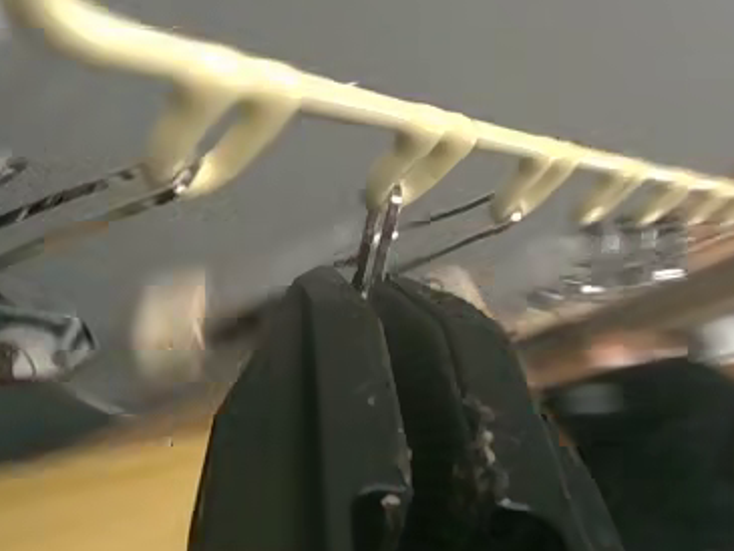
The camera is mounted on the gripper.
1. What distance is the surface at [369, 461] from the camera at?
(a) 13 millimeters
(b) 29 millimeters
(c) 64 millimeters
(c)
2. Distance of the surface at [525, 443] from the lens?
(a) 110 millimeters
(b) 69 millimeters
(b)
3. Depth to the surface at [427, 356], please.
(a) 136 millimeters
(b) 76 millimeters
(b)
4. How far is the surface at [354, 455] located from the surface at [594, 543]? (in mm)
20 millimeters
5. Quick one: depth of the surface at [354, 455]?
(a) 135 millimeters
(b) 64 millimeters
(b)
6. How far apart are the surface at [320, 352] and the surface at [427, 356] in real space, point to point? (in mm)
11 millimeters
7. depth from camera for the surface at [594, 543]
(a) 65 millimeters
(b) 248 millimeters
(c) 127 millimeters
(a)
